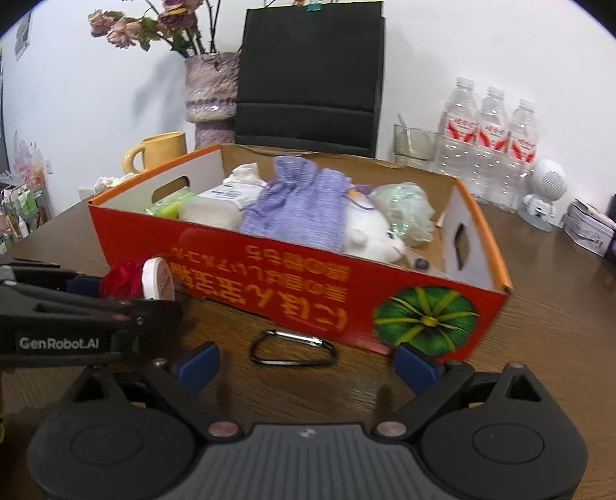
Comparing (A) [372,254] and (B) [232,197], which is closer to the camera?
(A) [372,254]

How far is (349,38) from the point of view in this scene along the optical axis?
12.85 inches

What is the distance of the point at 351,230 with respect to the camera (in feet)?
0.710

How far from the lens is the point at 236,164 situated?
0.378 m

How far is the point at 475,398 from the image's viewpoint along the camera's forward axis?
0.076 metres

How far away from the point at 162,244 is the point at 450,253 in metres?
0.254

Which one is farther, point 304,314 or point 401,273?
point 304,314

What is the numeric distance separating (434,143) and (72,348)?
558mm

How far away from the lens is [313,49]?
356mm

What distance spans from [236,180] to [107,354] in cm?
26.0

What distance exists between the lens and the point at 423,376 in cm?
10.2

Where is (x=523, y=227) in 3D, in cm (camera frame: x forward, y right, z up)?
(39.2, 37.3, 8.6)

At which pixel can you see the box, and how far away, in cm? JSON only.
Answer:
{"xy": [497, 269], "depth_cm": 14.0}

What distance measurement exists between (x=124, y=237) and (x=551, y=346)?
0.379 m

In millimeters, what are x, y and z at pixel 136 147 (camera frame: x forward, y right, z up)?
(427, -326, 244)

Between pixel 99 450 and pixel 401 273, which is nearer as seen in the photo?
pixel 99 450

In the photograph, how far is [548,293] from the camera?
0.797ft

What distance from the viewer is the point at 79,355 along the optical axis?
0.079 meters

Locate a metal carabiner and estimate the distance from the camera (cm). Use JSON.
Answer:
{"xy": [293, 348], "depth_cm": 18.0}
